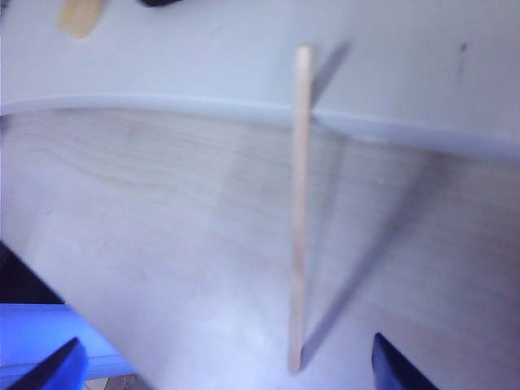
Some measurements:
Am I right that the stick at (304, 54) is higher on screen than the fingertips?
yes

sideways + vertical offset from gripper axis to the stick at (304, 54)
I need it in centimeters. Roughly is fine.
right by 2, up by 5

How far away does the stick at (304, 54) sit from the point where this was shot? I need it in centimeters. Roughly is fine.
15

